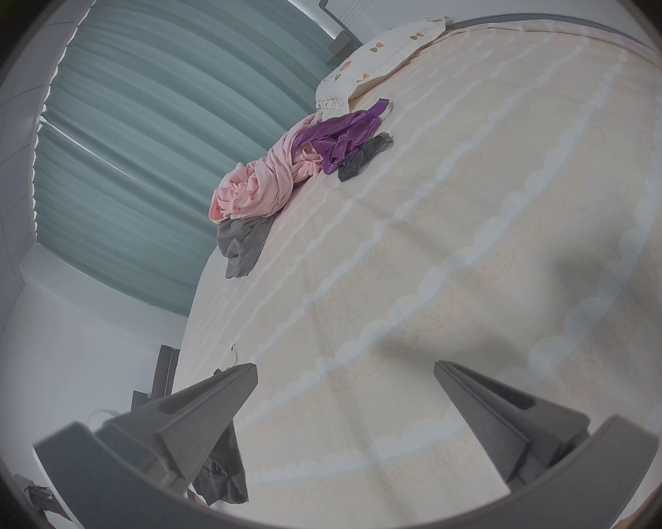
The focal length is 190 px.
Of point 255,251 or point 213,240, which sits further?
point 213,240

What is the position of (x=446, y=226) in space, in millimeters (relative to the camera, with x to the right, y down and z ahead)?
(85, -29, 129)

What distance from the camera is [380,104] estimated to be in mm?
275

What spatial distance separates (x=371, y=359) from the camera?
5.09 inches

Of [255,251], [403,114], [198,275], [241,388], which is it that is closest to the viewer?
[241,388]

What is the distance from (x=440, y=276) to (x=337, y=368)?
0.106 meters

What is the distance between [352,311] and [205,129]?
1616 millimetres

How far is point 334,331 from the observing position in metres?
0.167

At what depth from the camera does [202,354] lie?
491 mm

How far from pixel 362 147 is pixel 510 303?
10.71 inches

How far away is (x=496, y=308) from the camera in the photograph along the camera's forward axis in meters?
0.085

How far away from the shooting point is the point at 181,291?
6.569ft

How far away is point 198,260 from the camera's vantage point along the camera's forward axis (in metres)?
1.775

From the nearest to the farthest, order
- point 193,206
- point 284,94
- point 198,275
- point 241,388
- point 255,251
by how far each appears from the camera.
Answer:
point 241,388, point 255,251, point 284,94, point 193,206, point 198,275

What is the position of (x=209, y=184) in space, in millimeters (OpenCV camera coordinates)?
(-962, -631, 1337)

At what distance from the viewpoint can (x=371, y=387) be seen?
119mm

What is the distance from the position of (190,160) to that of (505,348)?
1790mm

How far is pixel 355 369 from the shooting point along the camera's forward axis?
134 mm

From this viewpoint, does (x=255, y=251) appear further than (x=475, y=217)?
Yes

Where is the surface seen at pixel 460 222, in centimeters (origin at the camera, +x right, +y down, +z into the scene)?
(9.3, -3.1, 12.2)

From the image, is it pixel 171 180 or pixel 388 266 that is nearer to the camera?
pixel 388 266

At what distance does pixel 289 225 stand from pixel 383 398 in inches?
12.40

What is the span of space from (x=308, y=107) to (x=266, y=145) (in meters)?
0.400
